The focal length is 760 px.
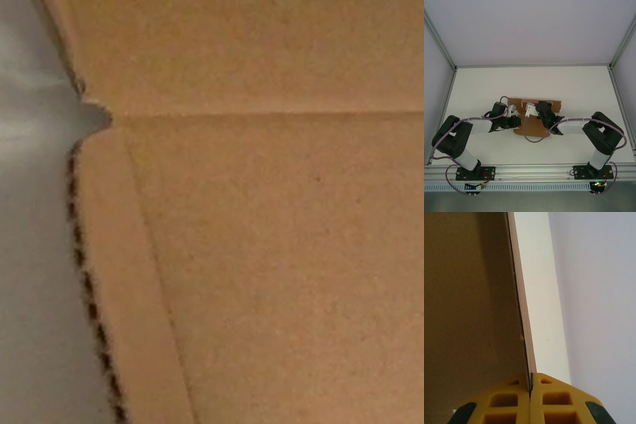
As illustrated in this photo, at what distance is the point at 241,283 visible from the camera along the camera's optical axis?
0.116 m

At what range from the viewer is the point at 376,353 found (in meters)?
0.135

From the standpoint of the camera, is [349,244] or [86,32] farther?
[349,244]

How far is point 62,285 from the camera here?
0.322 ft

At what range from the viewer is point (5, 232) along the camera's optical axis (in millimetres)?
93

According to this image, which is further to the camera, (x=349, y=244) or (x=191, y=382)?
(x=349, y=244)

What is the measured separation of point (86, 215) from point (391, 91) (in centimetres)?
7.2

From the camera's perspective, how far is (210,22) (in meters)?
0.117

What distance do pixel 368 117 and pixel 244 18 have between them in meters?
0.033

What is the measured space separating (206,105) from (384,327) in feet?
0.179

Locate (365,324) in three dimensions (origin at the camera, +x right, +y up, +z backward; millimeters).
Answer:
(27, -20, -134)

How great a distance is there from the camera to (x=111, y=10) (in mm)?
105

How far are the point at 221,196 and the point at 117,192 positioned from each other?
1.9 centimetres

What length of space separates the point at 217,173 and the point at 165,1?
2.6 cm

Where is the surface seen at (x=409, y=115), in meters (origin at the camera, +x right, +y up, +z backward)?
(0.038, 0.019, -0.148)

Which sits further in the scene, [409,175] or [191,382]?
[409,175]

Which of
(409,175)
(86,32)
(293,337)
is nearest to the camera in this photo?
(86,32)

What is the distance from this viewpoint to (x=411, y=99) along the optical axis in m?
0.149

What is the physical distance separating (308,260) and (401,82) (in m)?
0.044

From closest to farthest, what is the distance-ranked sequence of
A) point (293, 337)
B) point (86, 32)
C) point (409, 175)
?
1. point (86, 32)
2. point (293, 337)
3. point (409, 175)

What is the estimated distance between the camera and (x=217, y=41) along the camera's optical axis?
0.117 metres

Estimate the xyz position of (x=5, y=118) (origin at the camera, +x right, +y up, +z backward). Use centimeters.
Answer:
(-2.5, 1.1, -9.4)

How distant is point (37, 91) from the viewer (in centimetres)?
9.7
